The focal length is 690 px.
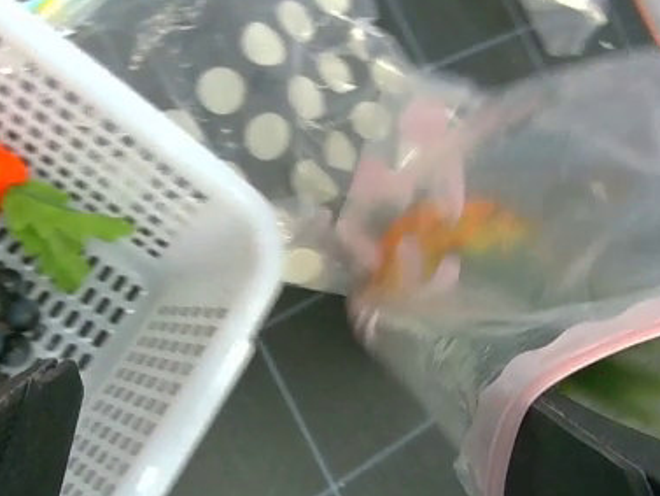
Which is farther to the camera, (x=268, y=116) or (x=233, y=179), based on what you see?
(x=268, y=116)

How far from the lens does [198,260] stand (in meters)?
0.358

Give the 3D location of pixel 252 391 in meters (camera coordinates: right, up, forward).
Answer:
(-0.046, -0.087, 0.408)

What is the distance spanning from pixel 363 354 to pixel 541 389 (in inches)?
12.80

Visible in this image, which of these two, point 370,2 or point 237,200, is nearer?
point 237,200

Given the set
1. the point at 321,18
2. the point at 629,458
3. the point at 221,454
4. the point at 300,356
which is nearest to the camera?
the point at 629,458

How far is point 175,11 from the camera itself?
428mm

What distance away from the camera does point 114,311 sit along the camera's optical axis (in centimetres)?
38.1

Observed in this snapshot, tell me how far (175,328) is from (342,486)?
0.511ft

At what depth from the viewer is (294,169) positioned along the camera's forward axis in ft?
1.445

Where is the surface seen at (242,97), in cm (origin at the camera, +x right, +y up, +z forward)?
(-5.5, 9.4, 43.6)

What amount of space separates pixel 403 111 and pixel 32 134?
23.8 centimetres

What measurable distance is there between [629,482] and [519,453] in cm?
3.9

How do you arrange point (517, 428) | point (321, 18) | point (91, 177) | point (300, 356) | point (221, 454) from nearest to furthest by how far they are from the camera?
point (517, 428)
point (91, 177)
point (221, 454)
point (300, 356)
point (321, 18)

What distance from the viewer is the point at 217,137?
428mm

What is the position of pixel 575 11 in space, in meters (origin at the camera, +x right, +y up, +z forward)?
(0.178, 0.171, 0.519)

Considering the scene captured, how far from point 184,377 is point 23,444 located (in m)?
0.190

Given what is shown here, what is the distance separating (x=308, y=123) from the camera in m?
0.449

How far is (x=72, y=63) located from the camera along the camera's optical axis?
30.2 centimetres

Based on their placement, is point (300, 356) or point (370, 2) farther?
point (370, 2)

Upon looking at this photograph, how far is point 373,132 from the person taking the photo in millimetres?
469

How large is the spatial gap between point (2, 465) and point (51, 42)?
0.793ft

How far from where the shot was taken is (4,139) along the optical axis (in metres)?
0.353
